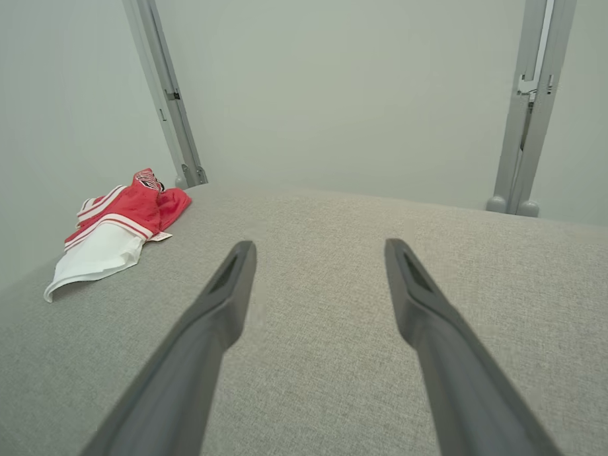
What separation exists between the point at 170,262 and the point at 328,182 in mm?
622

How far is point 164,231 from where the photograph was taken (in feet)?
1.636

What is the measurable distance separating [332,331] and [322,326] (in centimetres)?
1.2

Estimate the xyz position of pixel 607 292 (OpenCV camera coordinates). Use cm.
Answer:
(27.8, 5.9, 28.8)

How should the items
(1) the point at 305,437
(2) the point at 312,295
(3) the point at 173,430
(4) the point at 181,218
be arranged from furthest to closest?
1. (4) the point at 181,218
2. (2) the point at 312,295
3. (1) the point at 305,437
4. (3) the point at 173,430

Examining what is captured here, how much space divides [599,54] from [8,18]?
1.148 m

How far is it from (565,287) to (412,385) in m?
0.186

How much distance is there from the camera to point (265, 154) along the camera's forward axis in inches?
40.81

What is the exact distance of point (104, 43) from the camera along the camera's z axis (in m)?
0.819

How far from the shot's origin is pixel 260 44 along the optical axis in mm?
862

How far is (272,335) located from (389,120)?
0.654 meters

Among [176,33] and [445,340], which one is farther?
[176,33]

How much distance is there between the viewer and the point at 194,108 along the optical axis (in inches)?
43.01

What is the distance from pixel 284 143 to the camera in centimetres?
98.1

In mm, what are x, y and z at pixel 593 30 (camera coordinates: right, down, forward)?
(501, -342, 528)

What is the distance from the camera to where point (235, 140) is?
1.070 metres

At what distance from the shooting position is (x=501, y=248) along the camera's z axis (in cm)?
36.3

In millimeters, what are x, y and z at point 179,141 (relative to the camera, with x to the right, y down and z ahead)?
(-447, -312, 1171)

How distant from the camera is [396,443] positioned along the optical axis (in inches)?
8.28

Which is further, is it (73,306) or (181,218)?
(181,218)

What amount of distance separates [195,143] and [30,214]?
0.564 metres

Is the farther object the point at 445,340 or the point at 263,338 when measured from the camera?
the point at 263,338

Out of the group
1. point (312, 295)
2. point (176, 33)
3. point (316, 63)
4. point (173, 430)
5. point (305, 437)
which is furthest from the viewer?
point (176, 33)
